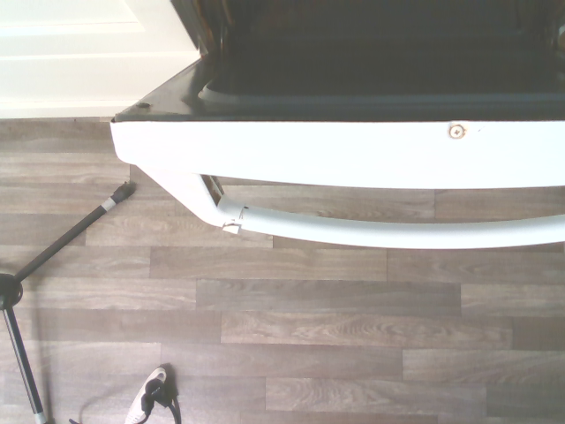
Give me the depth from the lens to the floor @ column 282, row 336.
1.075 meters.
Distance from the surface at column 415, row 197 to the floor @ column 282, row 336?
0.387 meters.
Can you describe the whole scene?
The view looks down on an open appliance door with a dark inner surface, a white edge and a curved white handle. Below it is a plank-patterned floor, with part of a black tripod-like stand on the left. A small white and black object with a cable lies near the bottom, and a white panel is in the upper left corner.
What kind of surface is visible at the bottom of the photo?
It is a floor with a wood-plank look in mixed grey and brown tones.
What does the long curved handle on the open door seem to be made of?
It seems to be made of white plastic or painted metal.
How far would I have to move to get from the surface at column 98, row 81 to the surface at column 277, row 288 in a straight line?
0.513 meters.
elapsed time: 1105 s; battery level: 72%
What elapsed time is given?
1105 s
